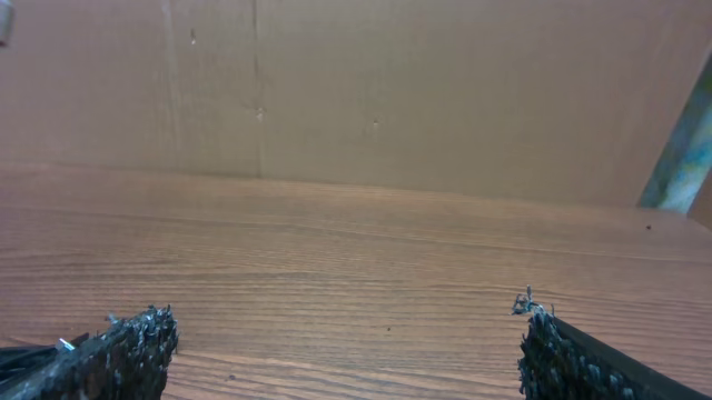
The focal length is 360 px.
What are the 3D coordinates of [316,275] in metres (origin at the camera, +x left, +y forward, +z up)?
(0.041, 0.406, -0.086)

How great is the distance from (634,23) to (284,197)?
58.1 cm

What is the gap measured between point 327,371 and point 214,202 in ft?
1.13

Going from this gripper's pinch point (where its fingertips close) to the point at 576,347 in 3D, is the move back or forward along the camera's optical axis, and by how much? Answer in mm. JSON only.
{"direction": "back", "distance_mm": 19}

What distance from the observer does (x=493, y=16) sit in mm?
525

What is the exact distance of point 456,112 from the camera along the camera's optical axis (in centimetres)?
58.6

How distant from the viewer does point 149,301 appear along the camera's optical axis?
353mm

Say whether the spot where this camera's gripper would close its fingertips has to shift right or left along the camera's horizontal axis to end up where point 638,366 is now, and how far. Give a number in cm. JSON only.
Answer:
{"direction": "right", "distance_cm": 5.3}

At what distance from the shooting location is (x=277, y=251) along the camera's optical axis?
1.450ft

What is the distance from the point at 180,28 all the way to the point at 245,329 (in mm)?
471

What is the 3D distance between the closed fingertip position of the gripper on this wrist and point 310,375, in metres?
0.23

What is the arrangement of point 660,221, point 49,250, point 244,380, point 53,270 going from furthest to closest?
point 660,221
point 49,250
point 53,270
point 244,380

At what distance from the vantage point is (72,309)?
336mm

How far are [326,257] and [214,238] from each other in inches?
5.82

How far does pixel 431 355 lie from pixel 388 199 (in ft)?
1.03

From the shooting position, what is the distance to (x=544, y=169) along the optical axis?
61.9 centimetres

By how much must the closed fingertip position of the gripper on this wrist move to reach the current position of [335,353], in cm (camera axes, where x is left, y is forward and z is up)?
(1.5, 21.5, -9.9)

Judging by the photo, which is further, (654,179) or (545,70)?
(654,179)

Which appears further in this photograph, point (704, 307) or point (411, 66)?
point (411, 66)

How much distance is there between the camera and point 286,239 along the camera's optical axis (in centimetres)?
46.9

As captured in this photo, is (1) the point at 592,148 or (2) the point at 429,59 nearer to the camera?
(2) the point at 429,59

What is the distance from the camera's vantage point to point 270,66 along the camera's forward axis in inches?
22.35

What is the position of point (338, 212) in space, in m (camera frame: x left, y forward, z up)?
(0.021, 0.543, -0.022)

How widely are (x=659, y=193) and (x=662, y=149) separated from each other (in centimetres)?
8.5

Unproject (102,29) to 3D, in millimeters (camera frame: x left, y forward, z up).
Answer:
(388, 555, 263)

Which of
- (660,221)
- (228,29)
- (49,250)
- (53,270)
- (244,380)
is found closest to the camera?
(244,380)

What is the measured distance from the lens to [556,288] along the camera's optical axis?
40.9 centimetres
